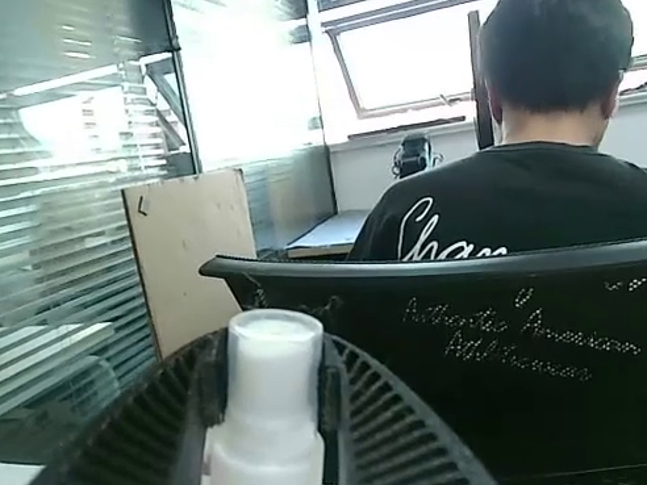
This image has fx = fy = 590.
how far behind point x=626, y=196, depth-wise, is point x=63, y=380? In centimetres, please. 36.7
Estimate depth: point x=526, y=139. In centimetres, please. 81.2
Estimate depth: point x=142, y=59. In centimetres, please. 138.1
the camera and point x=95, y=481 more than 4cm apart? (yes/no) yes
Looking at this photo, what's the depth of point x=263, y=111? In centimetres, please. 195.4
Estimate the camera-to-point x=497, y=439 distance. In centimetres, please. 58.7
